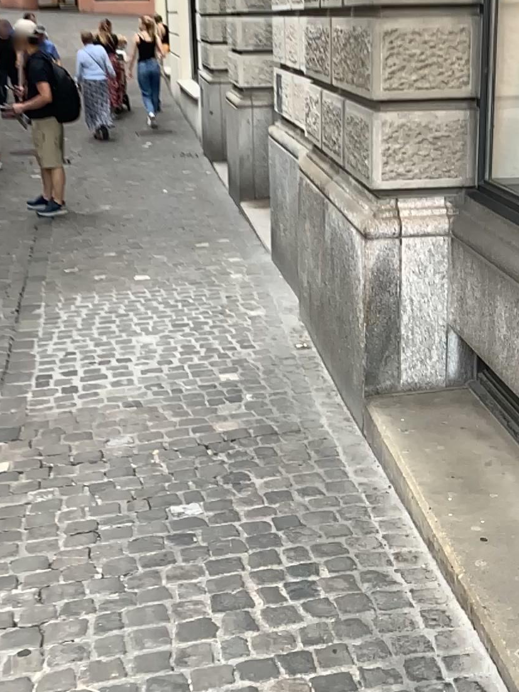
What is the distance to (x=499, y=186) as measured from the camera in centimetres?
350

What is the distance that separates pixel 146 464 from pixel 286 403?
0.76 m

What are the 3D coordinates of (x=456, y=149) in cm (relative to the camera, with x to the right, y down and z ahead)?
(70, -70, 349)

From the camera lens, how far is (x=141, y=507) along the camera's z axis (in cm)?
322

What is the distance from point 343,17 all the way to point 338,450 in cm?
162

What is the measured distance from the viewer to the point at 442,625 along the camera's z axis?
2.47 metres

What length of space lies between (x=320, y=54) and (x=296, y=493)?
187 cm

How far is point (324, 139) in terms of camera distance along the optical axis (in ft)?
13.7

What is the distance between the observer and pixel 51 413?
4112 millimetres

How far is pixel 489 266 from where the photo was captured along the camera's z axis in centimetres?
322

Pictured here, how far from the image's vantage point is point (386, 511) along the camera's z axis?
3.08 m

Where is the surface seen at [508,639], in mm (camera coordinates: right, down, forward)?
(572, 671, 2309)

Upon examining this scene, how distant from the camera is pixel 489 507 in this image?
2.84 metres

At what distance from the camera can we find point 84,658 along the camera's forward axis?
242cm

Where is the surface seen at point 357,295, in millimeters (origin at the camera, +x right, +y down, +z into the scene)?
(371, -192, 3760)
